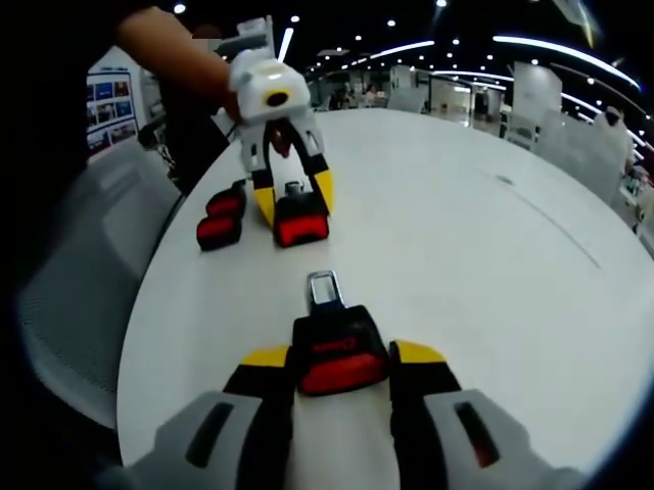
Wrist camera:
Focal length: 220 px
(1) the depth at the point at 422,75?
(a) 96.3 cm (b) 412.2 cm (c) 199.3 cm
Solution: b
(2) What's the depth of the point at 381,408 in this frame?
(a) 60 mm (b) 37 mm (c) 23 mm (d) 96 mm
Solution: d
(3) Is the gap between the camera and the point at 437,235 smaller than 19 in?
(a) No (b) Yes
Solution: b
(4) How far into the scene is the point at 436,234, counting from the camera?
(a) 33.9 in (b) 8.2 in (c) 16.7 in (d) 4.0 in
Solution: b
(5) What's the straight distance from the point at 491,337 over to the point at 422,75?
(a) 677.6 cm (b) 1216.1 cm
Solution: a
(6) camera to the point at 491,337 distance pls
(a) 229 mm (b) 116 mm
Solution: b
